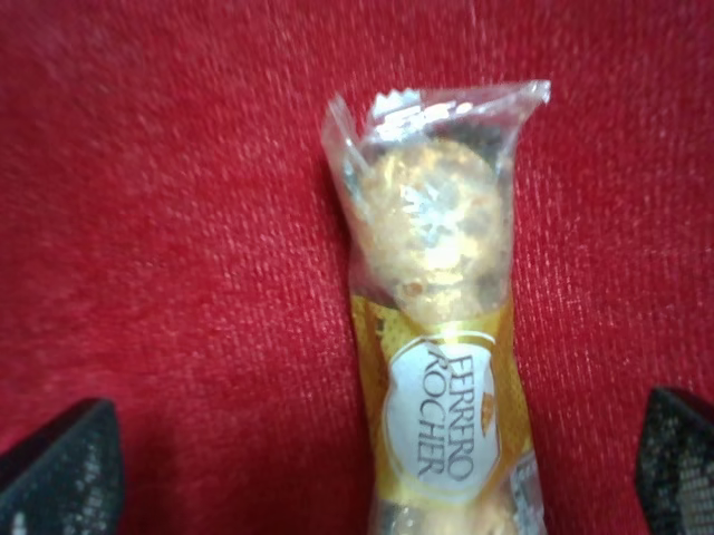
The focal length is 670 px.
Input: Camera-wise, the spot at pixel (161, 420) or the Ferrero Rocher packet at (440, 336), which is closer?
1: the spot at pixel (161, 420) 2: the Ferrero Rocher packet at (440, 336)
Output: 2
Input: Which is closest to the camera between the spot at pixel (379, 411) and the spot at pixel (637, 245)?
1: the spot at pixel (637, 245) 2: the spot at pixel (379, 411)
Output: 2
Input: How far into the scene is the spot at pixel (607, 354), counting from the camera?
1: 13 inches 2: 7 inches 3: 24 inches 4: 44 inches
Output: 2
